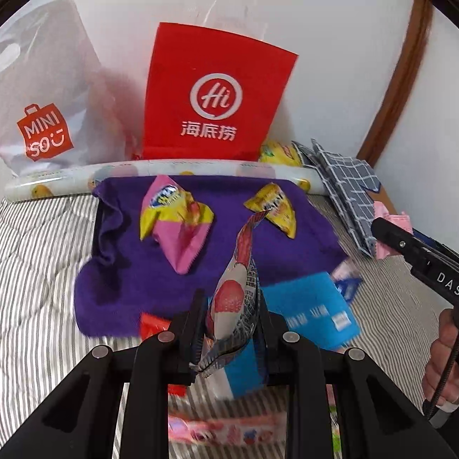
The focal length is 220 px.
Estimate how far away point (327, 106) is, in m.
0.480
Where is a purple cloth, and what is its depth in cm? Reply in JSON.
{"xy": [138, 279], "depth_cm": 22.7}
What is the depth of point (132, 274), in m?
0.228
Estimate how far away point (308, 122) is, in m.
0.511
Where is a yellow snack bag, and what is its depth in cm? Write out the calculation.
Location: (276, 208)
Edges: (269, 220), (286, 196)
Span in pixels = √((286 - 269)² + (220 - 196)²) = 29 px
Physical span ≈ 4.6 cm
Distance = focal length × physical span / span in pixels = 220 × 4.6 / 29 = 34.9 cm
